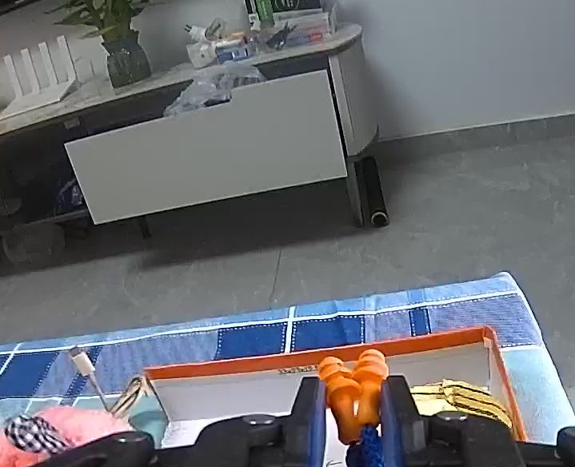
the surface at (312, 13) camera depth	4 feet
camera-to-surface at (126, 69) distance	4 feet
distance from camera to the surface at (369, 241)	4 feet
